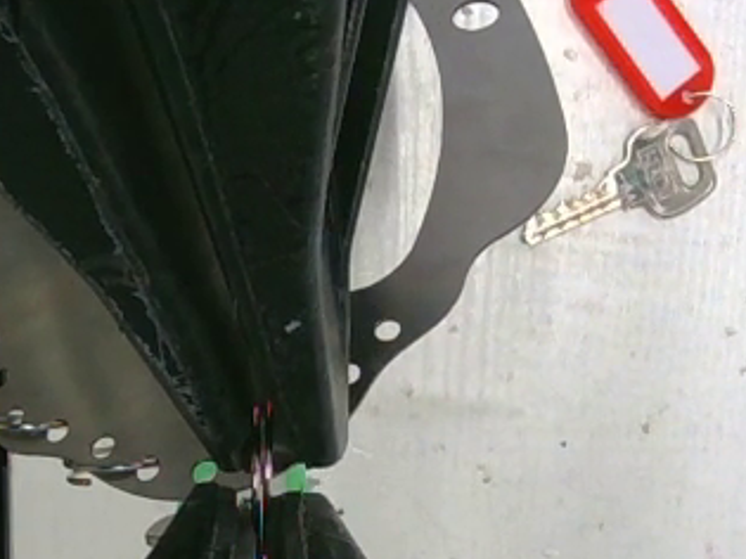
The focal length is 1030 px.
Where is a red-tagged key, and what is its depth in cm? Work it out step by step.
Pixel: (645, 39)
Edge pixels: (607, 58), (673, 8)
Size in pixels = √((673 - 607)² + (58 - 8)²) = 83 px
Actual size ≈ 2.2 cm
Depth = focal length × actual size / size in pixels = 1030 × 2.2 / 83 = 27.3 cm
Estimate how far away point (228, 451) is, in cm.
13.4
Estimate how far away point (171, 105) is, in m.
0.094
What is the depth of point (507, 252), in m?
0.274
